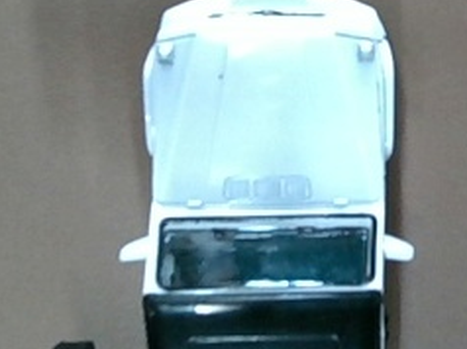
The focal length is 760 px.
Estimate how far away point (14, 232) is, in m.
0.187
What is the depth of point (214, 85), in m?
0.150
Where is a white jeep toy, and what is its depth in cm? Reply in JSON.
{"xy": [271, 246], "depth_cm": 14.3}
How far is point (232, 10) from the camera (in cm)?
15.5
